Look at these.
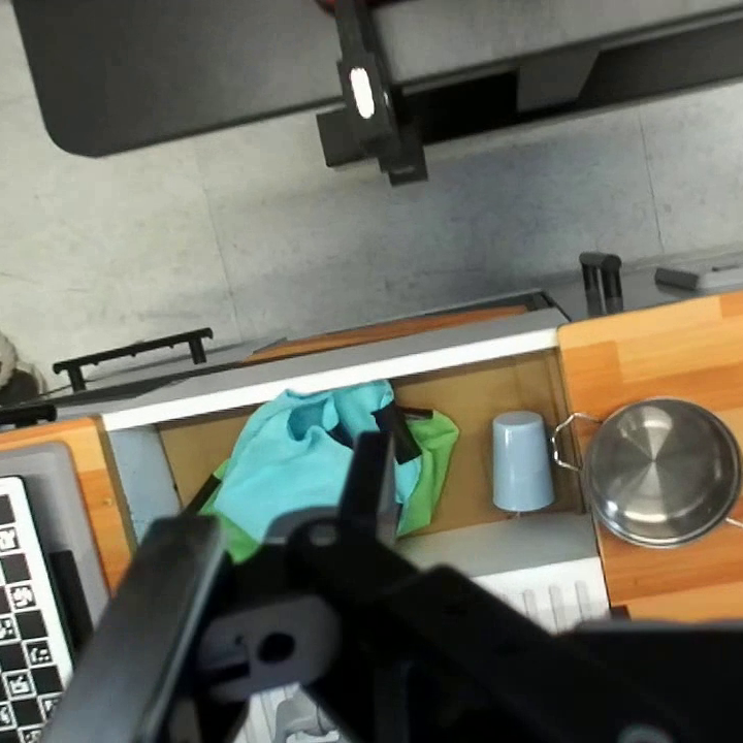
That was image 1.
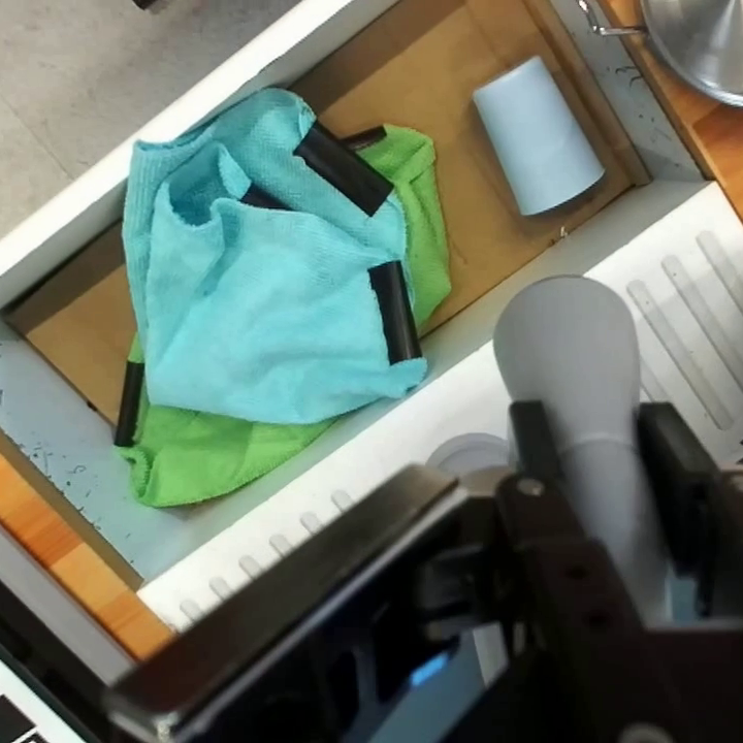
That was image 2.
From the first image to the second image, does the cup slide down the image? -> No
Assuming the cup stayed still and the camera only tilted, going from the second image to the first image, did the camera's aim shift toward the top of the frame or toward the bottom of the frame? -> Toward the top of the frame
